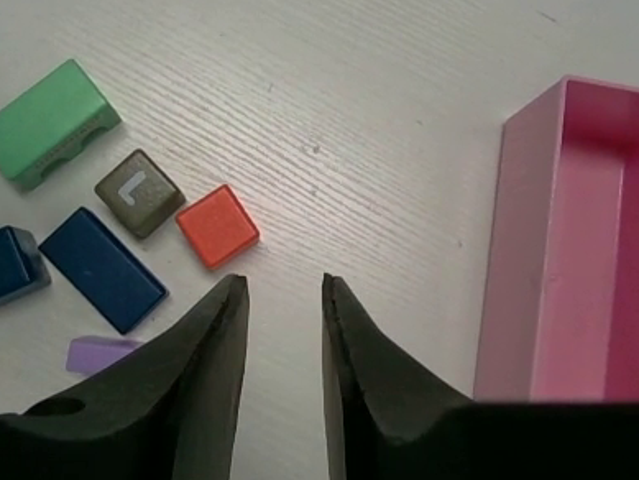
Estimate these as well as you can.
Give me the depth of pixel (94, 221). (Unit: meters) 0.312
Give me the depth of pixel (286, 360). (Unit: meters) 0.328
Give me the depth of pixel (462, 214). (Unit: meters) 0.343
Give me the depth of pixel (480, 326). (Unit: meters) 0.338
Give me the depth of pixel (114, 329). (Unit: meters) 0.320
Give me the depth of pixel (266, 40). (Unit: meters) 0.341
